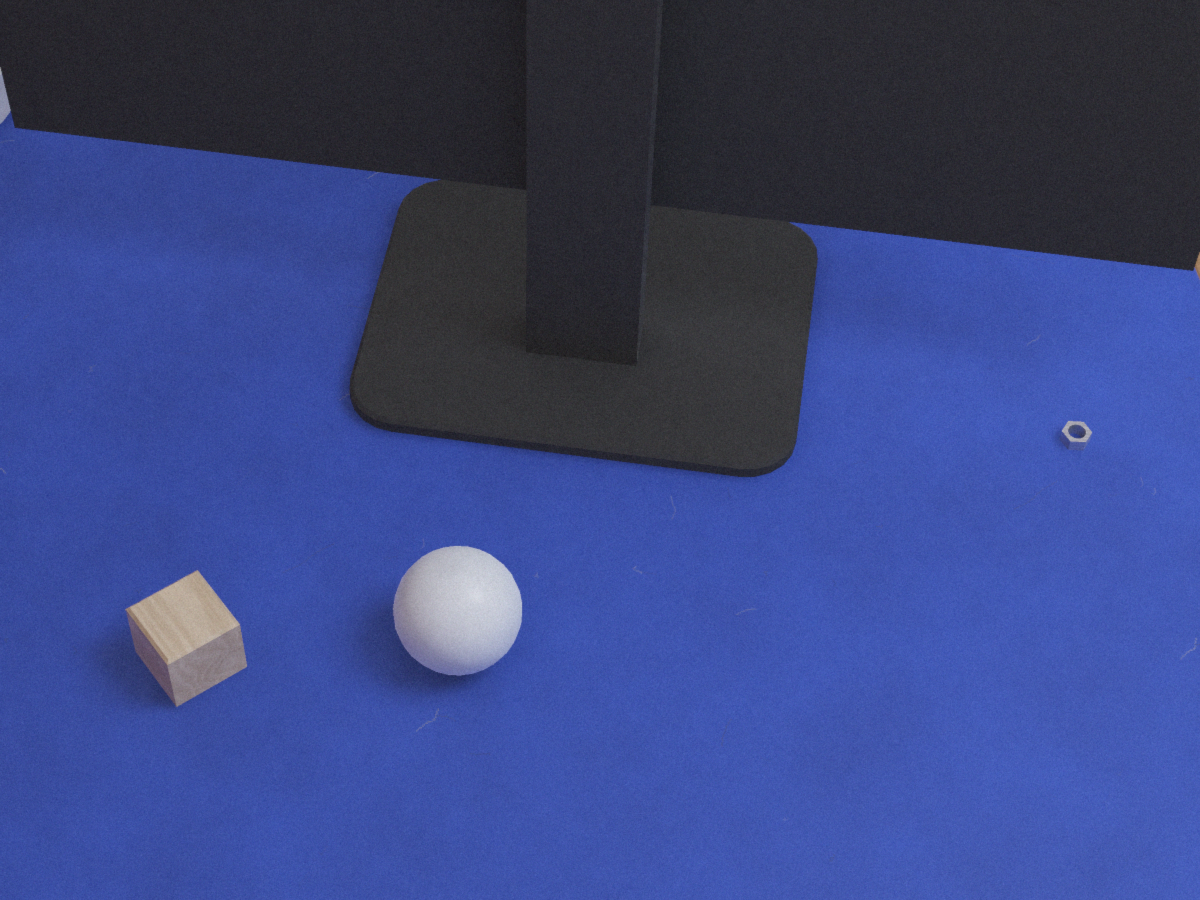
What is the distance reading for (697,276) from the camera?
114.9cm

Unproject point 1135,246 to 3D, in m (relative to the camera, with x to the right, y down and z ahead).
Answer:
(0.246, -0.094, 1.035)

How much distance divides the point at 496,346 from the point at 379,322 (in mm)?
61

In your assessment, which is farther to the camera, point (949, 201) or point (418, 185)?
point (418, 185)

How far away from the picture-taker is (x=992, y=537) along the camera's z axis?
106.1cm

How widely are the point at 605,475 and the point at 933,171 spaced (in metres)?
0.212

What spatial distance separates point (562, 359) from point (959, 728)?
27.1cm

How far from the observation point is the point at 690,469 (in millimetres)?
1079

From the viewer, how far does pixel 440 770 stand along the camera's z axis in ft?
3.196

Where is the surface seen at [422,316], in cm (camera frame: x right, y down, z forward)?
(-8.9, -6.7, 112.7)

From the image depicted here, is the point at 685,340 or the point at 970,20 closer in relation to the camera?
the point at 970,20

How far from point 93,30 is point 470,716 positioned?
0.356 meters

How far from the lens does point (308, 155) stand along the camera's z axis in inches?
42.03

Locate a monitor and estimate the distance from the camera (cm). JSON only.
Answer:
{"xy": [632, 135], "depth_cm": 99.1}

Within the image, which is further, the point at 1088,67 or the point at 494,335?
the point at 494,335

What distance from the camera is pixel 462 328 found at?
1.123 meters

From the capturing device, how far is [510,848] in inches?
37.45

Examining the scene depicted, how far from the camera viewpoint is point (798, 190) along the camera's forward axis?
3.409 ft

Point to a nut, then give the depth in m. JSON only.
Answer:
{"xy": [1078, 430], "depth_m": 1.100}
